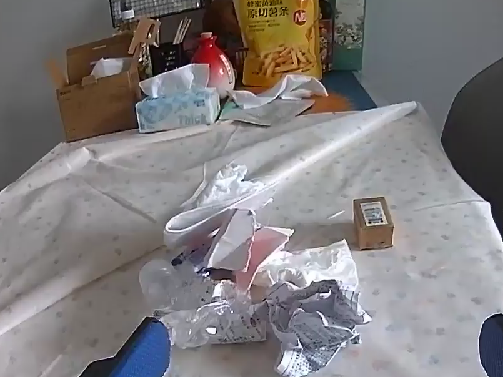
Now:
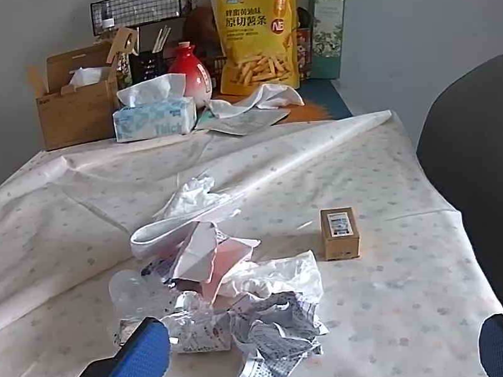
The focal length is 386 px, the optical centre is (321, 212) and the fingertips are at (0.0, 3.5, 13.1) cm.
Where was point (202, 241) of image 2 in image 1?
[239, 229]
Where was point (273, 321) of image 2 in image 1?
[316, 309]
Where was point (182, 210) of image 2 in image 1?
[215, 198]
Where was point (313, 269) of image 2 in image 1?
[348, 259]
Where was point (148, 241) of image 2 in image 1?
[183, 229]
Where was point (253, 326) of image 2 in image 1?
[294, 315]
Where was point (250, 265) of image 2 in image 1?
[284, 254]
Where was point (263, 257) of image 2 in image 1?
[297, 246]
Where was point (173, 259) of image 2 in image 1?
[207, 248]
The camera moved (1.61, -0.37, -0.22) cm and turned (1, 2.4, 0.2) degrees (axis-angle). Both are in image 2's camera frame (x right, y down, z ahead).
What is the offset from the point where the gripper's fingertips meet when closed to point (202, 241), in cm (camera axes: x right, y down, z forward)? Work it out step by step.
Same point in image 1: (239, 229)
Lens distortion: too large to triangulate
Depth: about 26.2 cm
Right of the camera: about -8.4 cm
Down from the camera: about 2.1 cm
Offset = (right, down, depth) - fingertips = (-8.4, 2.1, 26.2) - (0.0, 3.5, 13.1) = (-8.4, -1.4, 13.1) cm
Between the fingers? no
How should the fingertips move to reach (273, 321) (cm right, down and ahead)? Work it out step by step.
Same point in image 1: (316, 309)
Lens distortion: small
Corrected for the turn = (316, 309) rotated by (-1, -2.4, -0.2) degrees = (300, 316)
Disparity in x = 300 - 273 = 27 px
Pixels from centre = 300 - 321 = -21 px
Depth = (focal length * move right - pixels from centre * move ahead) / disparity = (386 * 1.61 - (-21) * (-0.22)) / 27 = (621.46 - 4.62) / 27 = 616.84 / 27 = 22.8 cm
Right of the camera: about -2.9 cm
Down from the camera: about 6.7 cm
Offset = (right, down, depth) - fingertips = (-2.9, 6.7, 22.8) - (0.0, 3.5, 13.1) = (-2.9, 3.2, 9.7) cm
Between the fingers? no
